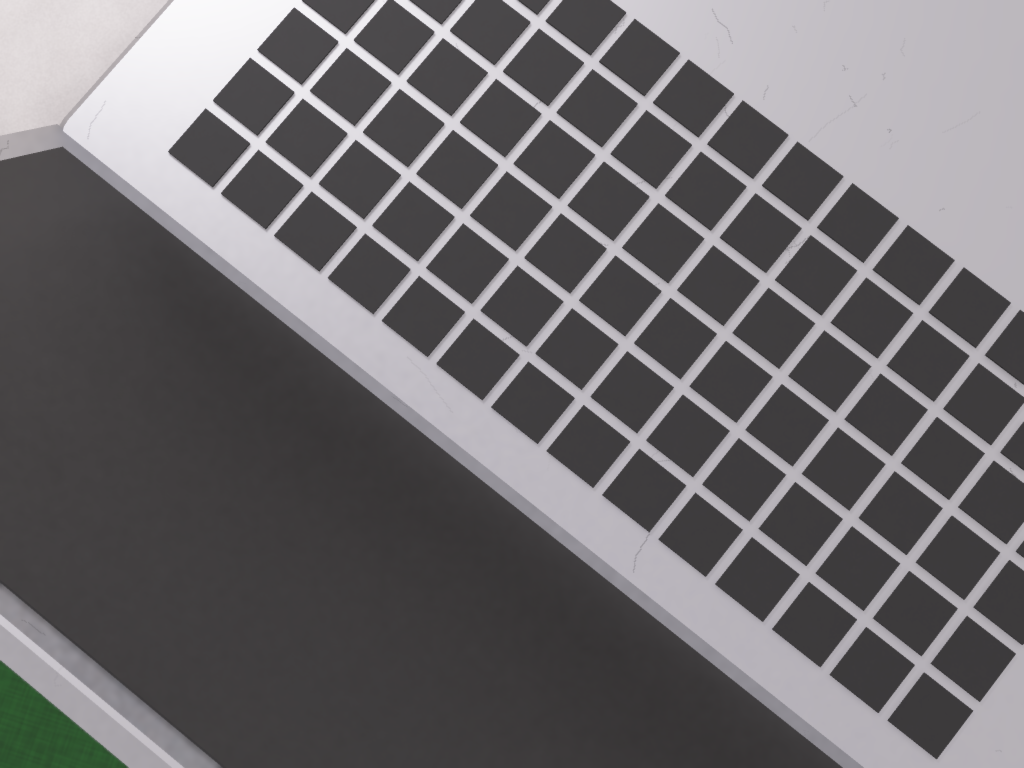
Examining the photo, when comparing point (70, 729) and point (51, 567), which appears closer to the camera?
point (51, 567)

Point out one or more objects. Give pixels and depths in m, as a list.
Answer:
- laptop [524, 387]: 0.587 m

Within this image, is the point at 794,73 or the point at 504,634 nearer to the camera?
the point at 504,634

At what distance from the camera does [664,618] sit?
0.572 meters

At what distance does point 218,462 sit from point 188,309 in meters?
0.068

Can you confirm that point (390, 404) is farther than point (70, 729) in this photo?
No

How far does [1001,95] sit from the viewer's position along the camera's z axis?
0.606m

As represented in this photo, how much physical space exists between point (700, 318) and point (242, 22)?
152 mm

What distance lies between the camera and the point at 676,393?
588 mm

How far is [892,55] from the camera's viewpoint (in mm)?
608

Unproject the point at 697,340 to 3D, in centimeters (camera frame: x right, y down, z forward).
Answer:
(5.0, -1.2, 59.0)

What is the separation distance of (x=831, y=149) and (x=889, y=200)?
21mm

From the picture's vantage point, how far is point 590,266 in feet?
1.949

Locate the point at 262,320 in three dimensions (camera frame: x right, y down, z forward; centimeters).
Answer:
(-6.6, -1.7, 57.6)

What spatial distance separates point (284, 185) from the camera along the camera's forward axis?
0.598 meters

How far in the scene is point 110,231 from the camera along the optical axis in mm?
566

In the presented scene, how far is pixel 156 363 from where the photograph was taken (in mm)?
521

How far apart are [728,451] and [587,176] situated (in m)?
0.085
